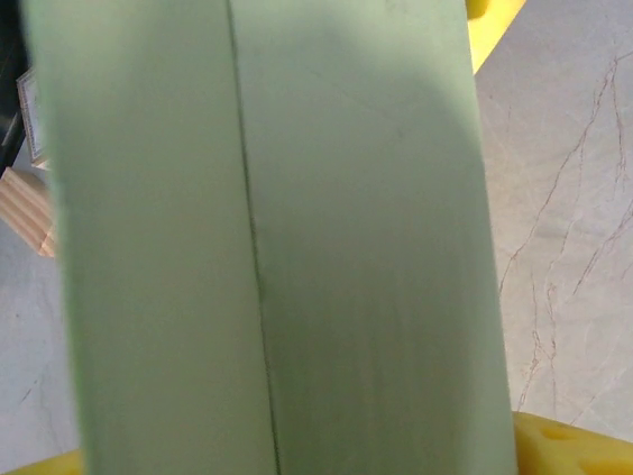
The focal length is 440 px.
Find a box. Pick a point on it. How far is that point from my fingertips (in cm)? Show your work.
Where the fingertips would meet: at (356, 437), depth ≈ 9.3 cm
Box: at (337, 281), depth ≈ 6.2 cm
Ahead = object depth − fingertip depth = 6.2 − 9.3 = -3.1 cm
Right of the fingertips ≈ -0.3 cm
Down from the fingertips ≈ -3.4 cm
Total distance = √(ahead² + right² + down²) = √((-3.1)² + (-0.3)² + (-3.4)²) = 4.6 cm
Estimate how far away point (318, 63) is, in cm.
6.2
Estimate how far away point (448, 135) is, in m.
0.07
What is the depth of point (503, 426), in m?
0.07
